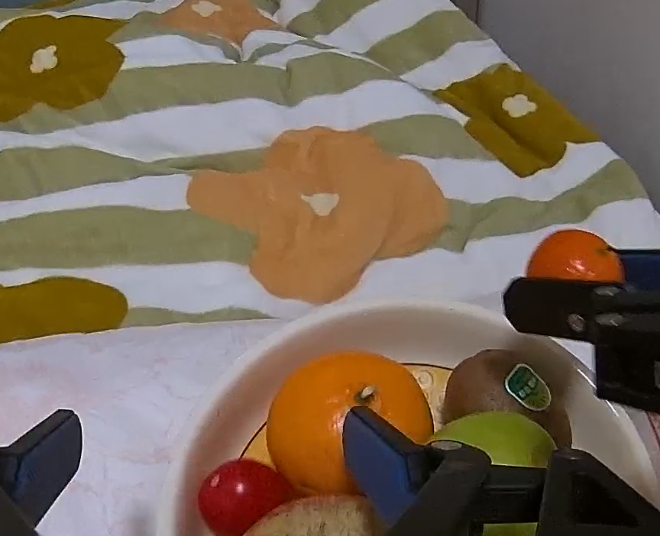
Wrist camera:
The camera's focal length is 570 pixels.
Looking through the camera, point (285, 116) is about 700 mm away.
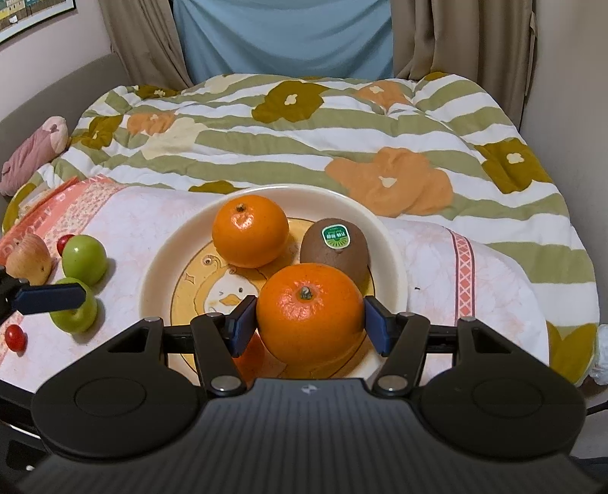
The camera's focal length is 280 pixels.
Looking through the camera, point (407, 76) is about 1019 mm away.
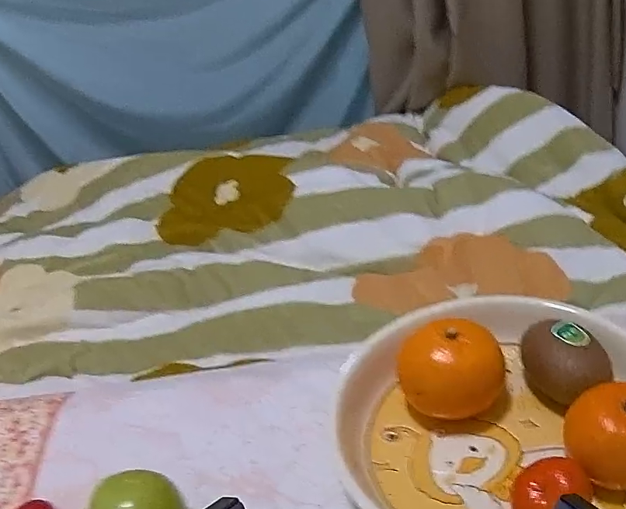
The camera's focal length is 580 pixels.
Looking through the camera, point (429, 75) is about 1257 mm away.
